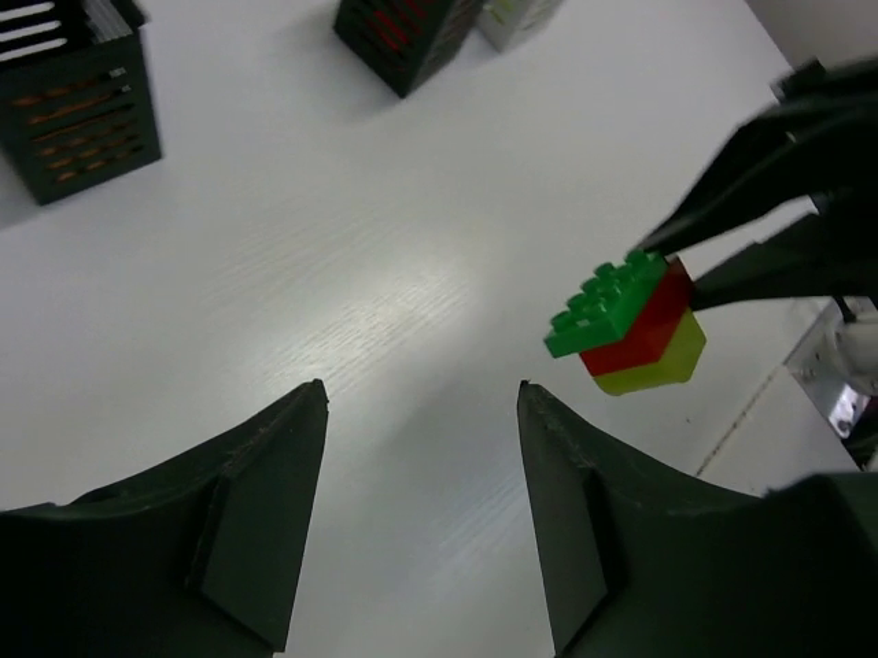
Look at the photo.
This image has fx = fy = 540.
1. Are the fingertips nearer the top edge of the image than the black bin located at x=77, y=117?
no
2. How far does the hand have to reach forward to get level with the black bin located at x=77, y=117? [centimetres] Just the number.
16.3
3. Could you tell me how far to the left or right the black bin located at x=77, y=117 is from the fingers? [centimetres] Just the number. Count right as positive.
-16.9
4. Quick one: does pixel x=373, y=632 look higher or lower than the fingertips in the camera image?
lower
